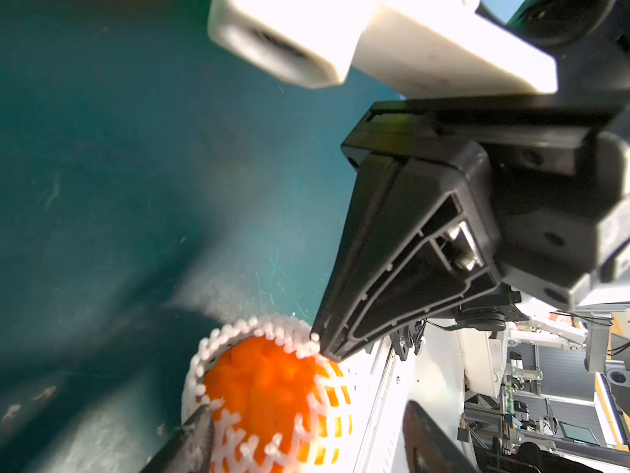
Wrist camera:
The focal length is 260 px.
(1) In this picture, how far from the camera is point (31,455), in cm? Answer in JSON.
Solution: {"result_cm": 8.5}
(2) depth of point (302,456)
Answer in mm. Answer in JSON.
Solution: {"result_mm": 89}
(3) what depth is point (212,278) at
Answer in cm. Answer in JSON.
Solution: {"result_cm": 15.0}
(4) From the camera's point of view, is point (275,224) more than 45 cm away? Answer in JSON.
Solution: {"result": false}
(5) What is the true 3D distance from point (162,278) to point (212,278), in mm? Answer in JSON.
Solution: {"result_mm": 27}
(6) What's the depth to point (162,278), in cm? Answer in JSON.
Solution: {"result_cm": 12.8}
